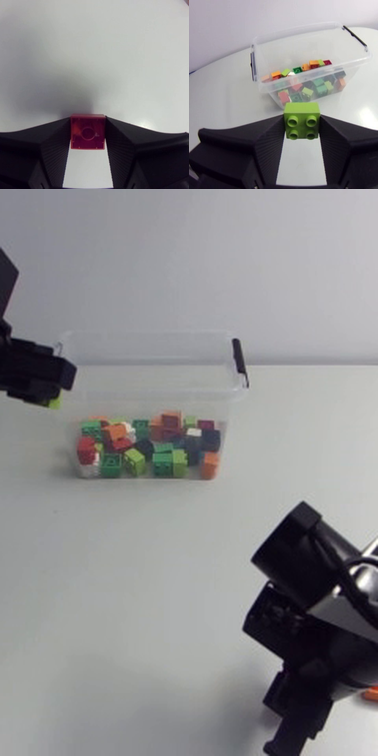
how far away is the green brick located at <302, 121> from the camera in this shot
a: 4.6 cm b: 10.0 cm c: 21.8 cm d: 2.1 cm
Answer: b: 10.0 cm
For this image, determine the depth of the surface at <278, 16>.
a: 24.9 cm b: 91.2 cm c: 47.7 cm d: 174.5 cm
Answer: c: 47.7 cm
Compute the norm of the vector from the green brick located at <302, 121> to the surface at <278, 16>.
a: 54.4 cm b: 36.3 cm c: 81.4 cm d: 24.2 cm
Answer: a: 54.4 cm
